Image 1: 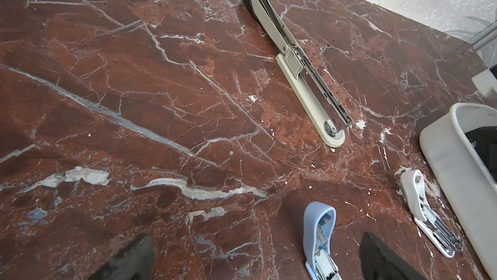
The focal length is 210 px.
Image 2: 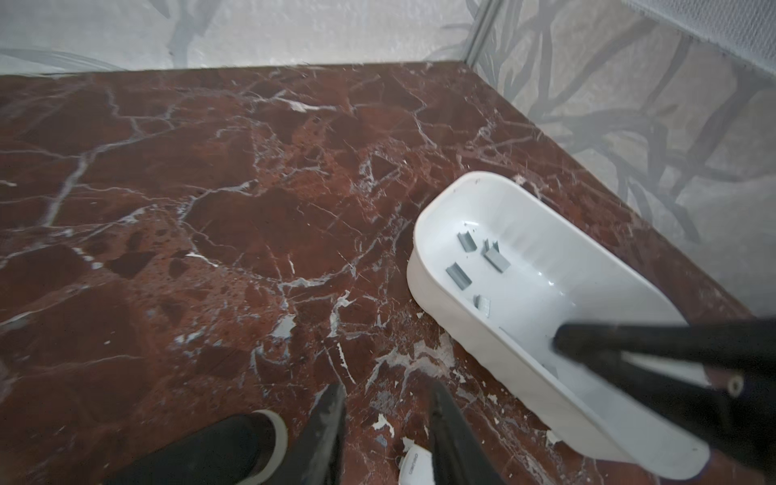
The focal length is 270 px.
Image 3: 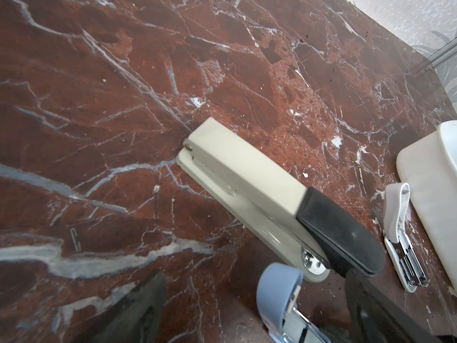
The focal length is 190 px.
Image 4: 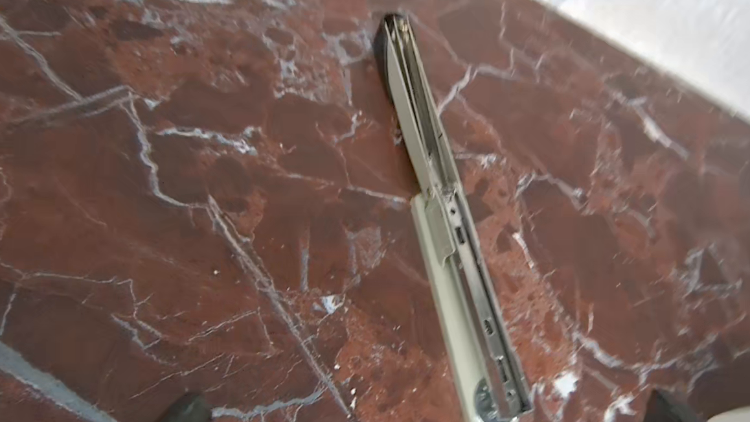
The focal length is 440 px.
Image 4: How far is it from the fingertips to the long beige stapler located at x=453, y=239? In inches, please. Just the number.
7.4
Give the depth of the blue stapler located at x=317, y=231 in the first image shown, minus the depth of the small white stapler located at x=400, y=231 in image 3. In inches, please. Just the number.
-1.1
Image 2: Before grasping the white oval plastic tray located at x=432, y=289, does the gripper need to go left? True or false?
false
